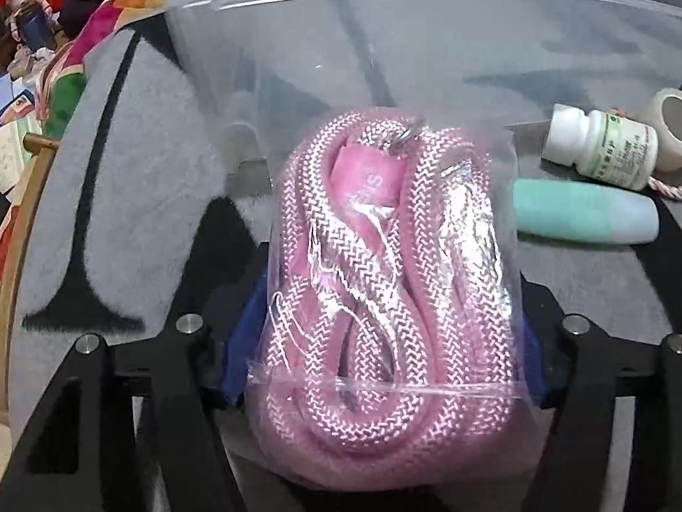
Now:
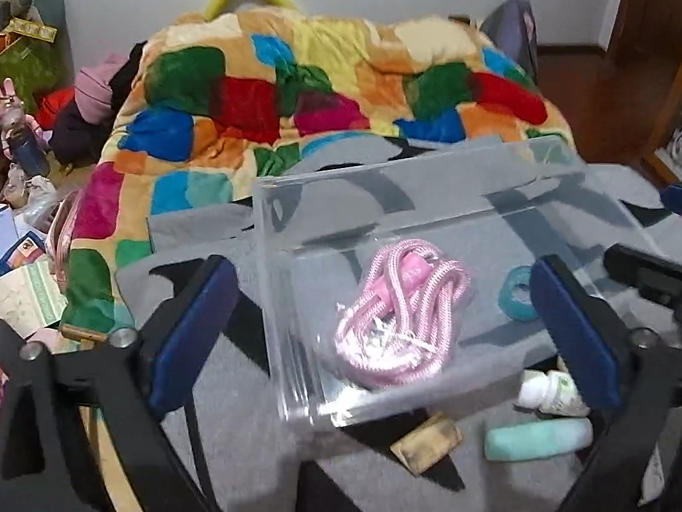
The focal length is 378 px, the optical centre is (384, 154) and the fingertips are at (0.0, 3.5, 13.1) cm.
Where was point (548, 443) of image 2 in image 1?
[598, 215]
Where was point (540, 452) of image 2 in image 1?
[586, 228]
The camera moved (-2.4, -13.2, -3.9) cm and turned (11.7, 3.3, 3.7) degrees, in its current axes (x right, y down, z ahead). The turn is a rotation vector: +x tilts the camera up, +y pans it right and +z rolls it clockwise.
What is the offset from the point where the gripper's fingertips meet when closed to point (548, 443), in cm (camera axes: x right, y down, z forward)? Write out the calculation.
Same point in image 1: (598, 215)
Lens distortion: too large to triangulate
Estimated depth ≈ 16.2 cm
Right of the camera ≈ 10.0 cm
Down from the camera ≈ 17.5 cm
From the fingertips = (right, down, depth) - fingertips = (10.0, 17.5, 16.2) - (0.0, 3.5, 13.1) = (10.0, 14.0, 3.1) cm
Between the fingers? no
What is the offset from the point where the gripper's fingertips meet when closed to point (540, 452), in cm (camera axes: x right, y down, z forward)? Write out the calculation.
Same point in image 1: (586, 228)
Lens distortion: too large to triangulate
Estimated depth ≈ 15.9 cm
Right of the camera ≈ 9.4 cm
Down from the camera ≈ 17.9 cm
From the fingertips = (right, down, depth) - fingertips = (9.4, 17.9, 15.9) - (0.0, 3.5, 13.1) = (9.4, 14.4, 2.8) cm
Between the fingers? no
